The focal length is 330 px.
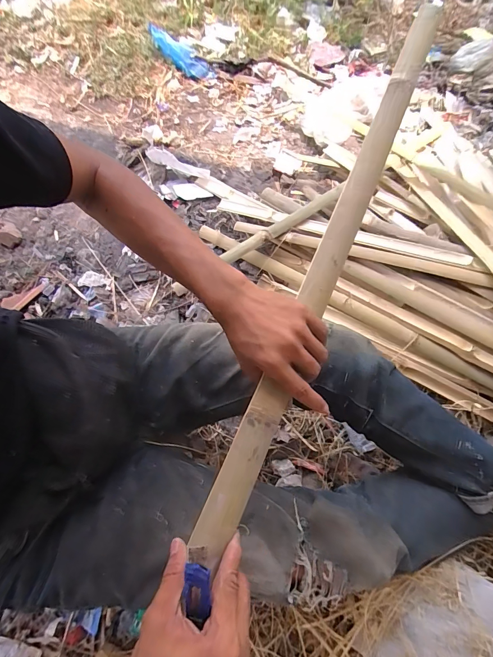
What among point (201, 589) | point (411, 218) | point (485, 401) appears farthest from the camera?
point (411, 218)

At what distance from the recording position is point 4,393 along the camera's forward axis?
0.364 m

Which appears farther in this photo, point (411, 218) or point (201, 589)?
point (411, 218)

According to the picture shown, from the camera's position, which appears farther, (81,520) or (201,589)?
(81,520)

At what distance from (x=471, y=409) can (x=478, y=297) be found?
0.246 metres

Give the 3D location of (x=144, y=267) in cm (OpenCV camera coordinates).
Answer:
(-26.8, -16.2, 86.8)

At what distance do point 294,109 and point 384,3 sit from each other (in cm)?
71.3

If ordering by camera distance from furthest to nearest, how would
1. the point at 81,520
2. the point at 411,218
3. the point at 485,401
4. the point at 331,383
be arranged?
the point at 411,218 → the point at 485,401 → the point at 331,383 → the point at 81,520

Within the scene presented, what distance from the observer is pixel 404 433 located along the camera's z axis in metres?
0.525

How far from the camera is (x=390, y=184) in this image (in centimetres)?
93.2

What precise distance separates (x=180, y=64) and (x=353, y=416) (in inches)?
48.30

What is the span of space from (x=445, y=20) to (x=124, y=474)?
6.607 feet

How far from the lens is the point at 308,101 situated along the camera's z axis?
1.121m

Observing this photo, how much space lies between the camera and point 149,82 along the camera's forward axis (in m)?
1.076

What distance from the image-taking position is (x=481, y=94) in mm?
1173

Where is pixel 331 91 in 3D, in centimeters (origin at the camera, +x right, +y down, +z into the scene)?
(29.6, -82.4, 114.7)

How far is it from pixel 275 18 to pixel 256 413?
146.1 centimetres

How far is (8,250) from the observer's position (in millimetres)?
868

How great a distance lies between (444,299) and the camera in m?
0.744

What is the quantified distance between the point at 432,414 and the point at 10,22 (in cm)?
180.5

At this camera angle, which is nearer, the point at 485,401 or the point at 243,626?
the point at 243,626

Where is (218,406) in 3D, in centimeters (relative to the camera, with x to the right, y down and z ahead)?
(-4.4, 12.0, 50.8)

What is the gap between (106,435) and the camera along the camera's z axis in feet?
1.290
